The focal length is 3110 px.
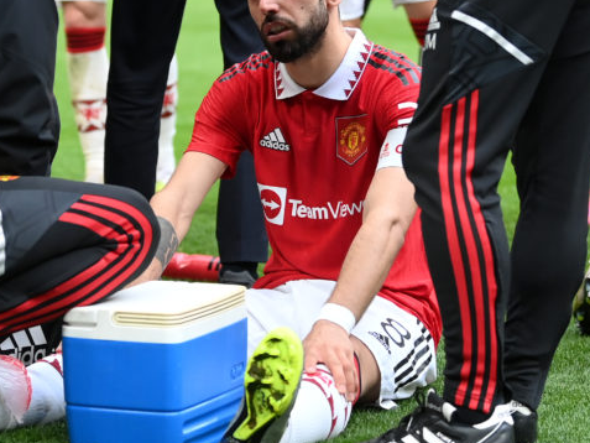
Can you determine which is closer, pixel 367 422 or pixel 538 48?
pixel 538 48

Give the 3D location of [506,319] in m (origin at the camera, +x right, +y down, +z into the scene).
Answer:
(0.47, 0.22, 7.00)

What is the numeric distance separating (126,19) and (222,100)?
62.0 inches

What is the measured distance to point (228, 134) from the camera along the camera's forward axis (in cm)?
837

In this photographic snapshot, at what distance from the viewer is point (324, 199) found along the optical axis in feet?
26.6

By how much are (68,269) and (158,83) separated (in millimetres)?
3264

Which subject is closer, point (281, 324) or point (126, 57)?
point (281, 324)

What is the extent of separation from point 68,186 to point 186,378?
57 cm

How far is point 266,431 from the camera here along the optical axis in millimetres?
6185

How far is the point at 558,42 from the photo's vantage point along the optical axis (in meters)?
6.57

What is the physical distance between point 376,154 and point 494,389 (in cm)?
179

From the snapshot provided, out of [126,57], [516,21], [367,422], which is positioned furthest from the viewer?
[126,57]

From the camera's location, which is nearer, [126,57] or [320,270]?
[320,270]

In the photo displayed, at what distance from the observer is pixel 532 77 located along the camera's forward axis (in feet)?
20.4

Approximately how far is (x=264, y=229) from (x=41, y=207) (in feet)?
11.2

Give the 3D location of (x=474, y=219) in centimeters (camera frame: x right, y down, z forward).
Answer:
(36, 0, 618)

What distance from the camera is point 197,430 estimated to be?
668cm

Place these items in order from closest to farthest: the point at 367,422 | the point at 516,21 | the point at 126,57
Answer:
the point at 516,21, the point at 367,422, the point at 126,57

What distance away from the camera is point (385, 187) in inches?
296

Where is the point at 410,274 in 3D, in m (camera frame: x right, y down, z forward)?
(0.30, 0.14, 8.13)

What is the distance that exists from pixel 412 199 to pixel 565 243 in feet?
2.50

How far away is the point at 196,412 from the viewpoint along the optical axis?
6641mm

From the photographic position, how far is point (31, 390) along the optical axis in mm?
7057
